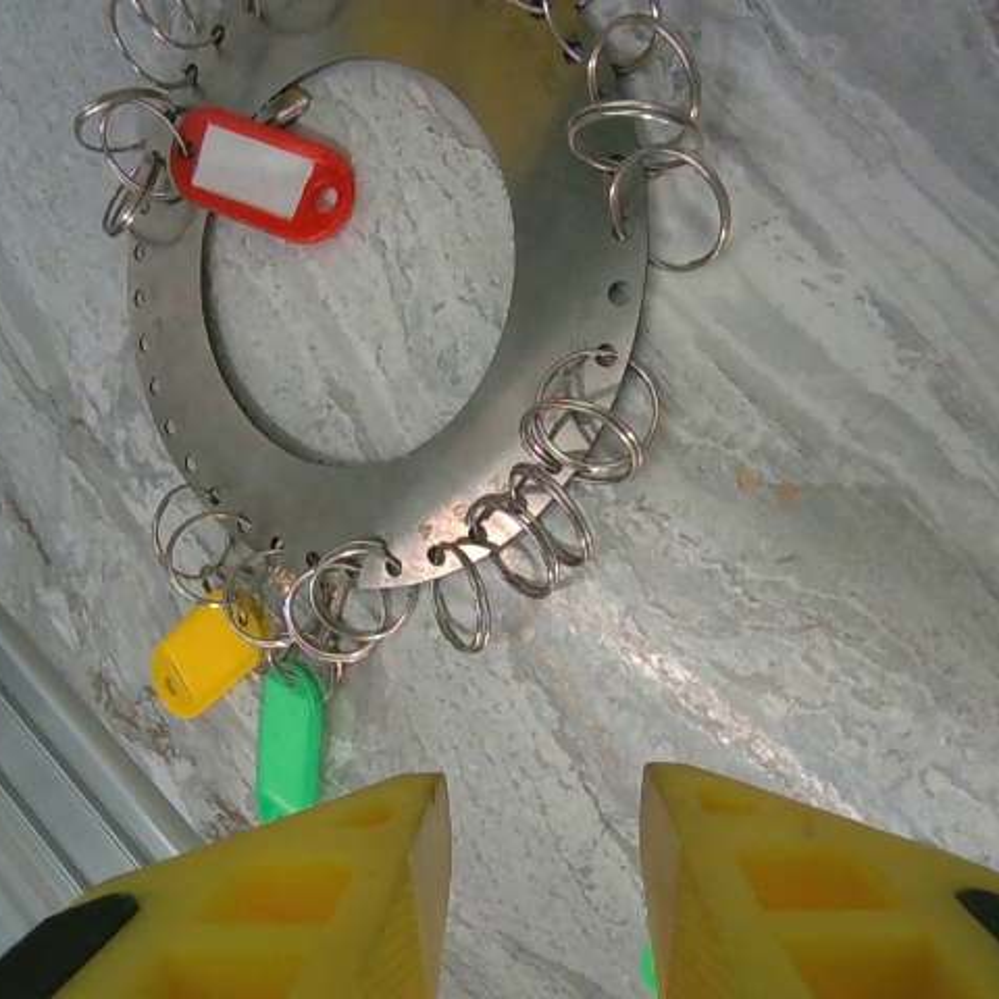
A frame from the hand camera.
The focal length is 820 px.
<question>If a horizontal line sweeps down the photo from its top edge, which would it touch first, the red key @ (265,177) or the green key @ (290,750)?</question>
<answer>The red key</answer>
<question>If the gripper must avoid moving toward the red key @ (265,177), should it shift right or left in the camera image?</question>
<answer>Right</answer>
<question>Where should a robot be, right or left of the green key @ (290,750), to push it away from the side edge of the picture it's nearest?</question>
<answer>Left</answer>
